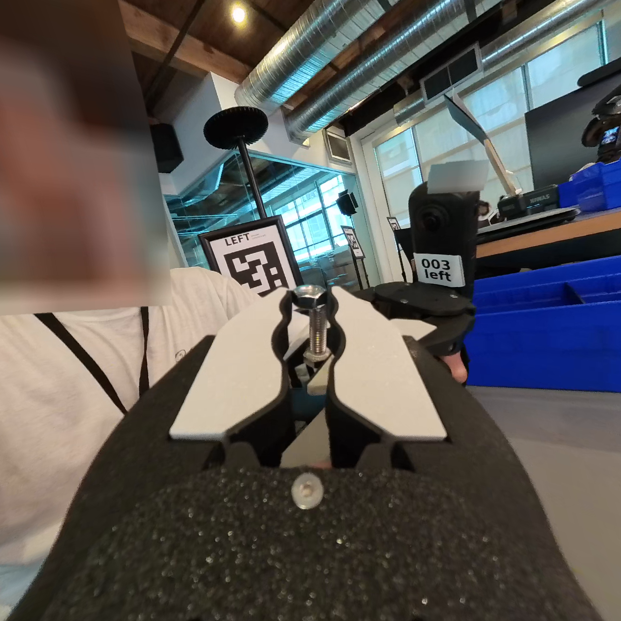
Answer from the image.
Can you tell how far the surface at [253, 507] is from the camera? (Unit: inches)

2 in.

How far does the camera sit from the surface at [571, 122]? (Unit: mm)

2601 mm.

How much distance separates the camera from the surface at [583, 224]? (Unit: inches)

20 in.

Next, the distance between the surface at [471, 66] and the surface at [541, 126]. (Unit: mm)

1234 mm.

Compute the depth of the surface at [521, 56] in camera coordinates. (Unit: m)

3.39 m.

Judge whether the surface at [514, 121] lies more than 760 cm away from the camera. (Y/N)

N.

